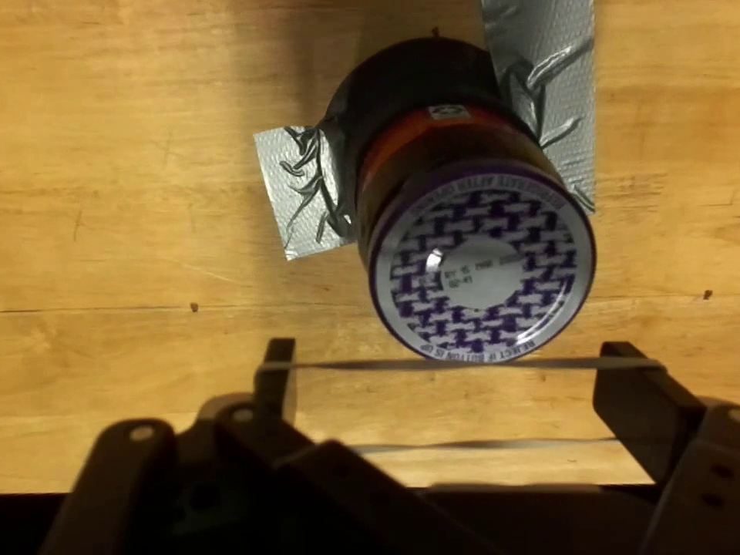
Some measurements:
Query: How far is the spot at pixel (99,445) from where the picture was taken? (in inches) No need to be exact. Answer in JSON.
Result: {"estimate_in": 4}
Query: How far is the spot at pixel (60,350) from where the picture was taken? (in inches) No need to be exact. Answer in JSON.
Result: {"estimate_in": 13}
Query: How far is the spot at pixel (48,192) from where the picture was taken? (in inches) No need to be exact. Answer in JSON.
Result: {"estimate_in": 11}
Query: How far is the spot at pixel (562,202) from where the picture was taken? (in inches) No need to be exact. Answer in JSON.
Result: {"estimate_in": 6}
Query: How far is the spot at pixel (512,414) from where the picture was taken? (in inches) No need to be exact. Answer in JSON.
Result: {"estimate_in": 15}
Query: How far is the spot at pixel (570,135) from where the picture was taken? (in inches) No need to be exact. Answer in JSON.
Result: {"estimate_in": 11}
